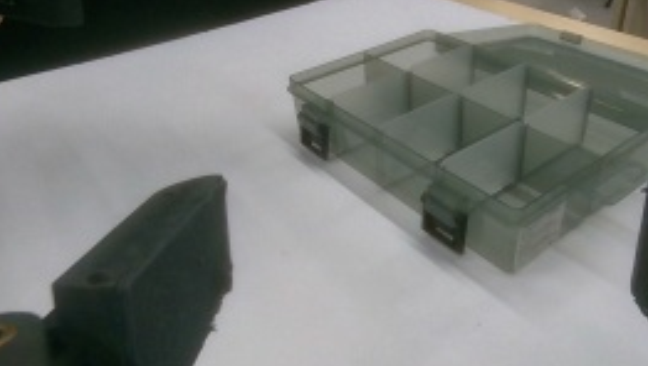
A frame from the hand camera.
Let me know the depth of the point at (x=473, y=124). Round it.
About 32 cm.

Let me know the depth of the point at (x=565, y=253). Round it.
About 26 cm.

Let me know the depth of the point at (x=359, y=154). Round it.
About 32 cm.

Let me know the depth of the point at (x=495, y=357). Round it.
About 22 cm.

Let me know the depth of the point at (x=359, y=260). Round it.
About 27 cm.

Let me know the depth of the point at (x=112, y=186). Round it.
About 35 cm.

